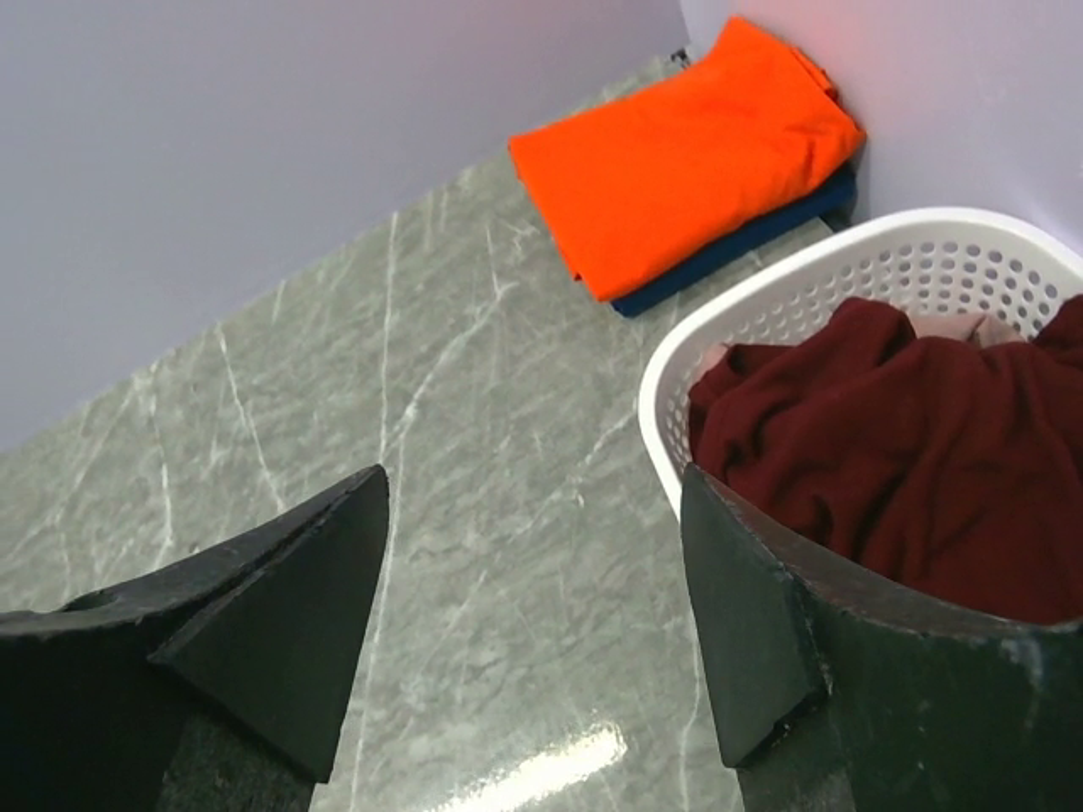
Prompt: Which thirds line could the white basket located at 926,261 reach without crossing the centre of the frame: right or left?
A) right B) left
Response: A)

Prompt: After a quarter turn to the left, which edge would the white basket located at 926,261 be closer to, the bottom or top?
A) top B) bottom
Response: A)

